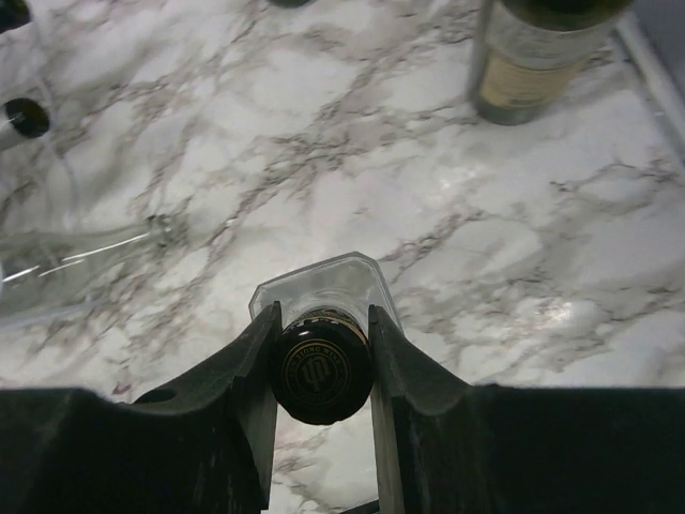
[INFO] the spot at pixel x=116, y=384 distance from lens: 46.8 cm
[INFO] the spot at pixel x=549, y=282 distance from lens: 36.2 cm
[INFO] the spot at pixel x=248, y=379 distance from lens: 8.8 cm
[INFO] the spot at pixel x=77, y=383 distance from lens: 47.9 cm
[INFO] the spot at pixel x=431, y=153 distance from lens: 37.9 cm
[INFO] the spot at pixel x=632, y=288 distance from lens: 34.7 cm
